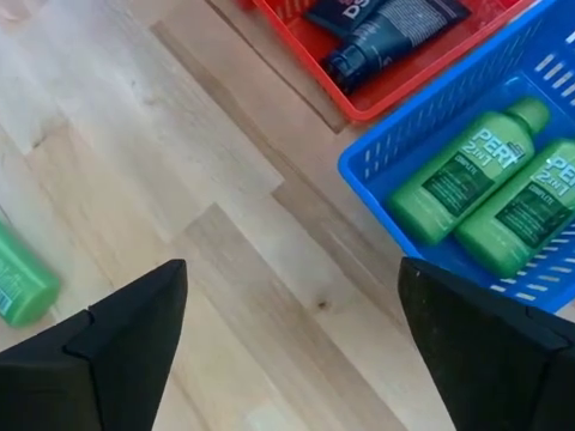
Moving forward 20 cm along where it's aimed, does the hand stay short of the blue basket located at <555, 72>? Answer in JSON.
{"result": false}
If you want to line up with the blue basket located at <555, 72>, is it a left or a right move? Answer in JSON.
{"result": "right"}
